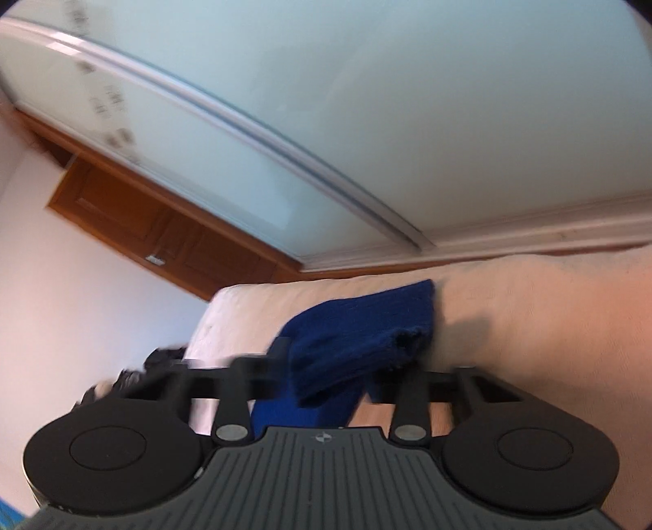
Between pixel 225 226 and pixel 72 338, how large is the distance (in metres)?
1.73

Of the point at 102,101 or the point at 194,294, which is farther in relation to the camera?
the point at 194,294

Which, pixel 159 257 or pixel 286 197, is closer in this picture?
pixel 286 197

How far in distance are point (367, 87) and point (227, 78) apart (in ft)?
0.88

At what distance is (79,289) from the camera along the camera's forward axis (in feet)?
5.89

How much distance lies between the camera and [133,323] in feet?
6.49

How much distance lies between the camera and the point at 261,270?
7.991 ft

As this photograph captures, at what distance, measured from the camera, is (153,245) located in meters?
2.08

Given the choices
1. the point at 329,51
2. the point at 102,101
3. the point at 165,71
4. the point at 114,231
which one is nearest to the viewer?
the point at 329,51

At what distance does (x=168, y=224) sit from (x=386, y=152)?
82.31 inches

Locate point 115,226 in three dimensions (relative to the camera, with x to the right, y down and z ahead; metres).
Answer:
(-1.605, -0.358, 1.945)

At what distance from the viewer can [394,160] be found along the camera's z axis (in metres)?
0.54

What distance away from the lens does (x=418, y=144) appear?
18.40 inches

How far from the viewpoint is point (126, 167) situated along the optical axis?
1072 mm

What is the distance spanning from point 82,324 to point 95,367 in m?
0.34

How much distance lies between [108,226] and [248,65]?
2140 millimetres

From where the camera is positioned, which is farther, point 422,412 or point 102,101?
point 102,101

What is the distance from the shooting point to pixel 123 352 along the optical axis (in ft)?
6.26

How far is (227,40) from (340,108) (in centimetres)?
23.2

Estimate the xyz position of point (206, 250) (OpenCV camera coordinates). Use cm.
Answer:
(-90.9, -17.0, 225.7)

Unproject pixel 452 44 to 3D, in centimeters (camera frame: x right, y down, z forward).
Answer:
(15.6, -27.6, 26.6)

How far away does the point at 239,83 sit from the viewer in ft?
1.55

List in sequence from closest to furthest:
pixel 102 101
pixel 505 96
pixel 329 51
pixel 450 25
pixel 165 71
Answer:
1. pixel 450 25
2. pixel 505 96
3. pixel 329 51
4. pixel 165 71
5. pixel 102 101
